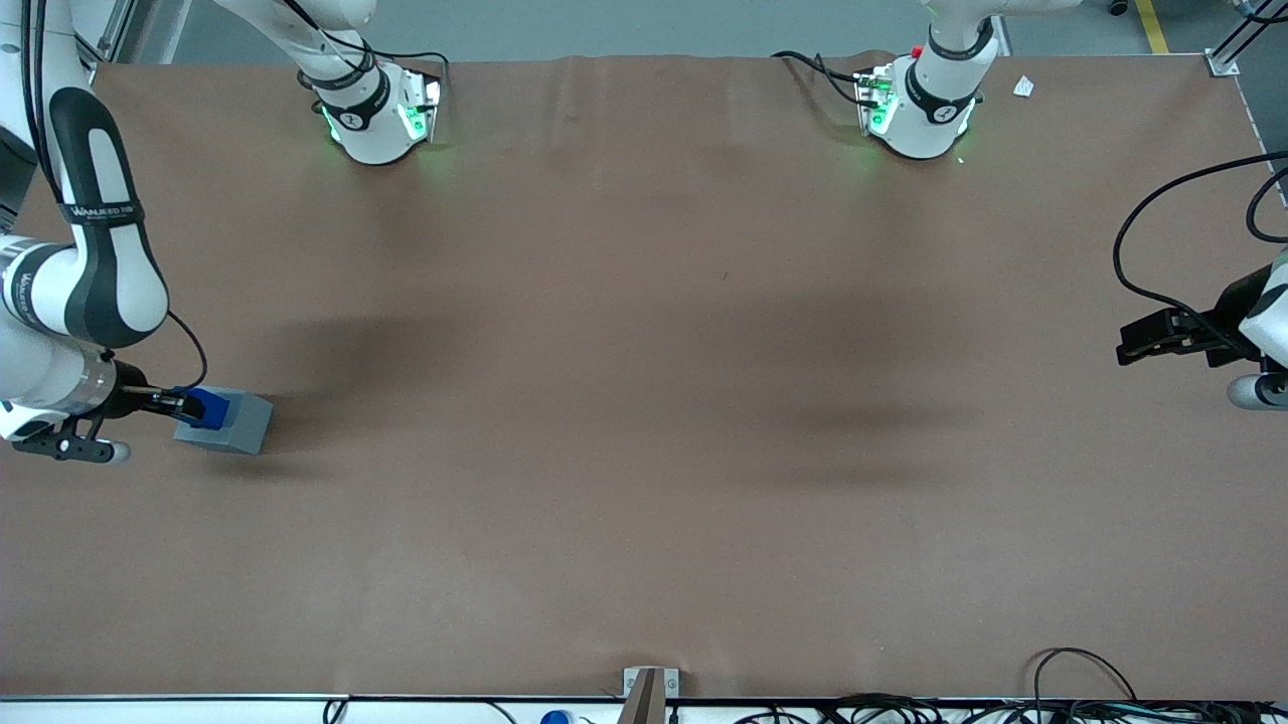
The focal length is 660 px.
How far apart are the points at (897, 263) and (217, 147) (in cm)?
133.6
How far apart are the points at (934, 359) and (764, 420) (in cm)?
31.4
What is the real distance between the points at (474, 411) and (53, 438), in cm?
53.2
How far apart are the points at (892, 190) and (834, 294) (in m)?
0.256
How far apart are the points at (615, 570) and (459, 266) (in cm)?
60.9
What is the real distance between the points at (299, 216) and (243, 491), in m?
0.519
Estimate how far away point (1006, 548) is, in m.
1.025
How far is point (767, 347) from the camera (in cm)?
115.0
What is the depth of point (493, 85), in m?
1.360
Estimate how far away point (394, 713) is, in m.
0.966
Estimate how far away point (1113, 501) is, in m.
1.044
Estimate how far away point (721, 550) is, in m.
1.028
